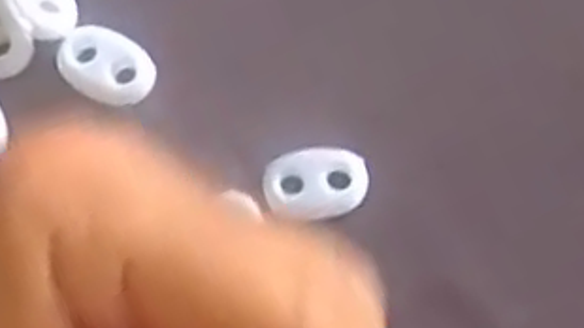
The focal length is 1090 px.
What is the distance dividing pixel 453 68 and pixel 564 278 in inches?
2.13

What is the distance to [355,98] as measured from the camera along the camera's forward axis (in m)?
0.25

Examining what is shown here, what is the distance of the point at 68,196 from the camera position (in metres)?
0.15

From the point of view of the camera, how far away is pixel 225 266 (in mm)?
155

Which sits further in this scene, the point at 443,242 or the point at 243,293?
the point at 443,242

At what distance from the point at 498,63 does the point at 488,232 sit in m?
0.04

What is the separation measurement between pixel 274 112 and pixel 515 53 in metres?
0.06

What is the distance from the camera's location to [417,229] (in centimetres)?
23.9

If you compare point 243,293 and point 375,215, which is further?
point 375,215

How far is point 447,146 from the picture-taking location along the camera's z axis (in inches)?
9.65

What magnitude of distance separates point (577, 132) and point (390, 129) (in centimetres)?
4.3

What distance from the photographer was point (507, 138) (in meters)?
0.25

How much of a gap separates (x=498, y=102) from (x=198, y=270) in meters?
0.12

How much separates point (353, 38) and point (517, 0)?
1.60 inches

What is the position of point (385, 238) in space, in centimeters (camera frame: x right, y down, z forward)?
(2.0, 1.6, 23.7)

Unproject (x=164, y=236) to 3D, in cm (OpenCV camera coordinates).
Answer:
(-1.8, 1.0, 15.4)

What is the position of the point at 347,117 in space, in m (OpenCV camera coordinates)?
(0.013, -0.010, 0.245)

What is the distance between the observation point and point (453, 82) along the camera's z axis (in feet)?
0.82

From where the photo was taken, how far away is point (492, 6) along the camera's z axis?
0.833 feet

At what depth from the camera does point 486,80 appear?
250 millimetres
